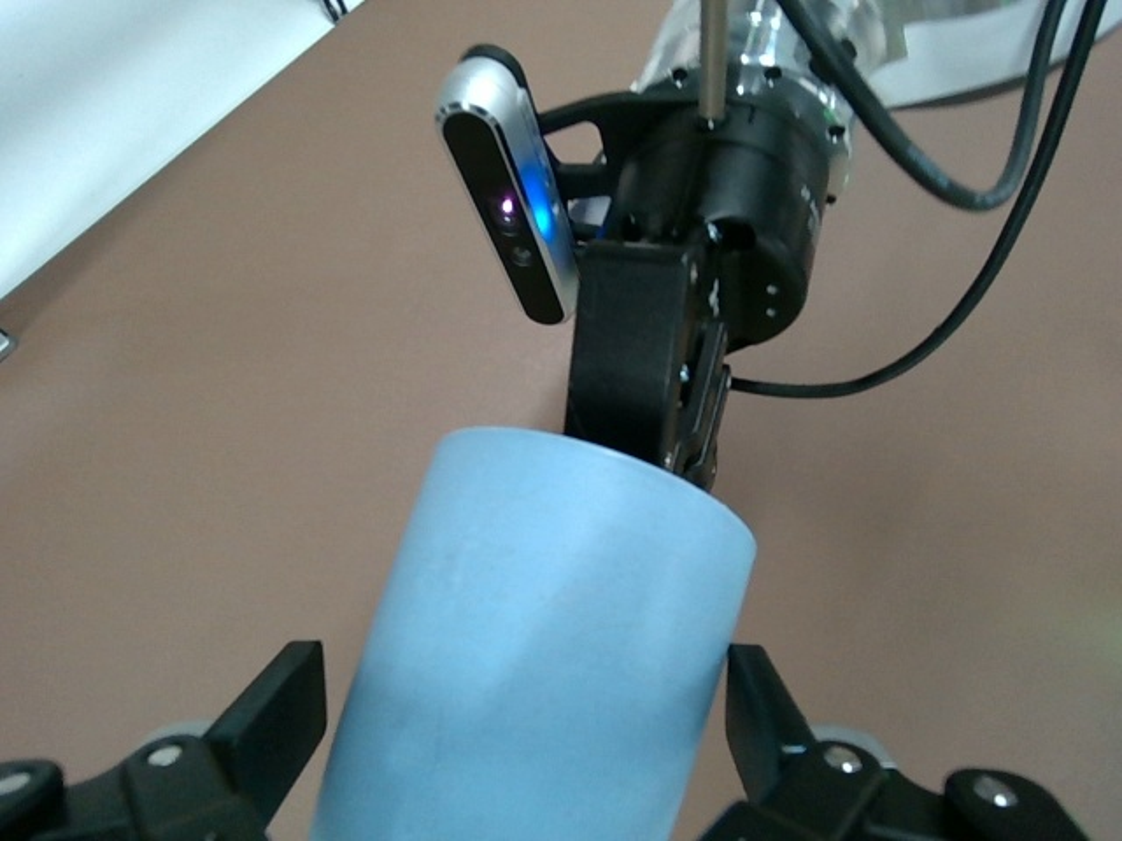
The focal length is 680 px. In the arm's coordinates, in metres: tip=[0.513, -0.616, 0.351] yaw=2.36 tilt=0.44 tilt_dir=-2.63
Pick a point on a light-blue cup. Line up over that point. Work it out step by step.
Light-blue cup: pixel (546, 650)
Spot straight below the gripper: (523, 684)
Error right in the picture ~ 0.001 m
Error up in the picture ~ 0.007 m
Picture right, in the arm's axes = (cos(yaw), sin(yaw)) = (cos(2.36), sin(2.36)) = (-0.710, 0.704)
Picture up, in the arm's axes = (-sin(yaw), cos(yaw)) = (-0.704, -0.710)
Move = error right * picture right + error up * picture up = 0.001 * (-0.710, 0.704) + 0.007 * (-0.704, -0.710) = (-0.006, -0.004) m
Goal = tip + move = (0.513, -0.616) + (-0.006, -0.004) = (0.507, -0.620) m
Length of the move = sqrt((-0.006)**2 + (-0.004)**2) = 0.007 m
Already lined up (within 0.02 m)? 0.007 < 0.02, so yes
